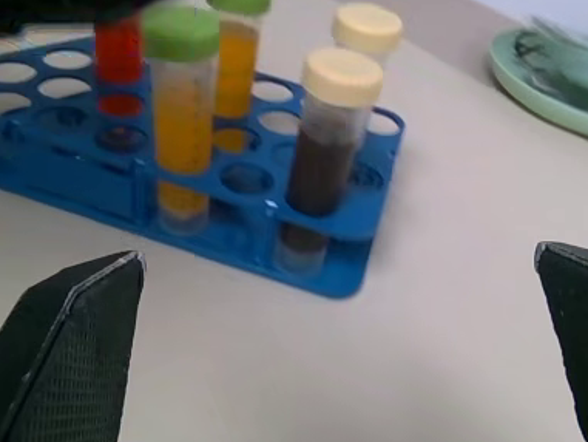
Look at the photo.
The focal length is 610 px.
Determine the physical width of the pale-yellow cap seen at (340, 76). 3.1 centimetres.
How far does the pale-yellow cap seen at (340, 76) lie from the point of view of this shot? 23.3 centimetres.
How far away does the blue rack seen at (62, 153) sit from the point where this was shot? 31.0 centimetres.
